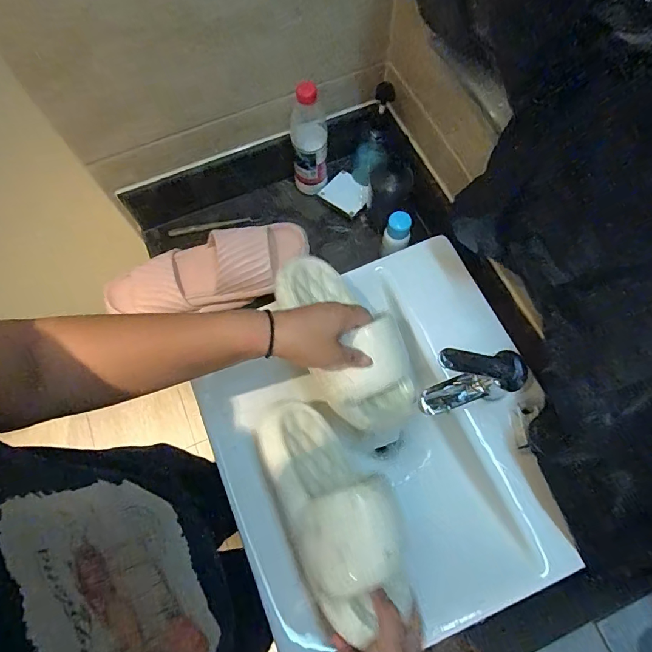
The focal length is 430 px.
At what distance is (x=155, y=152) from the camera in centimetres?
67.8

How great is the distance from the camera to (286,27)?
0.611 metres

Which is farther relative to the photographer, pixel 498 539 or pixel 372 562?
pixel 498 539

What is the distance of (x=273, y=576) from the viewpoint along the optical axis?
0.501 meters

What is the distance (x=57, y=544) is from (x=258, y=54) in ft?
2.142

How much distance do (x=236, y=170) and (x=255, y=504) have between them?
56.0 cm

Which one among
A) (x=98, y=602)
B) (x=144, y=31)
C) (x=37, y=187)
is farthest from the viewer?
(x=37, y=187)

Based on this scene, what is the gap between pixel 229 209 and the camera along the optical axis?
0.796m

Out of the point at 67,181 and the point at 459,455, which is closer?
the point at 459,455

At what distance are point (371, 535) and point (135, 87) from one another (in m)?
0.639

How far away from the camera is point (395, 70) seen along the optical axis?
675 mm

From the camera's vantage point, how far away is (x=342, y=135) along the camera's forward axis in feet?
2.532

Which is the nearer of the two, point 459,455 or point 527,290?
point 527,290

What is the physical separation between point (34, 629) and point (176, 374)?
21.9 centimetres

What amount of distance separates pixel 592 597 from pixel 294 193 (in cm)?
74.7

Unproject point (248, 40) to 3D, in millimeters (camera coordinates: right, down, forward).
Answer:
(-110, -408, 609)

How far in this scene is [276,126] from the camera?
73.8 centimetres

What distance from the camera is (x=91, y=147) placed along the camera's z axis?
0.622m

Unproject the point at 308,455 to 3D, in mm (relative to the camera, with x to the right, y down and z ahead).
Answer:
(-20, 153, 504)

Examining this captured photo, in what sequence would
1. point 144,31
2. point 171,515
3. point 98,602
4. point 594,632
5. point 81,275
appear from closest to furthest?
point 98,602 < point 171,515 < point 594,632 < point 144,31 < point 81,275

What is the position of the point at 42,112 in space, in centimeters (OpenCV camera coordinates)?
(-37.0, -27.9, 55.7)

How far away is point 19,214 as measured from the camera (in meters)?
0.659

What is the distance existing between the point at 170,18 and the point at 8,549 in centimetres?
59.3
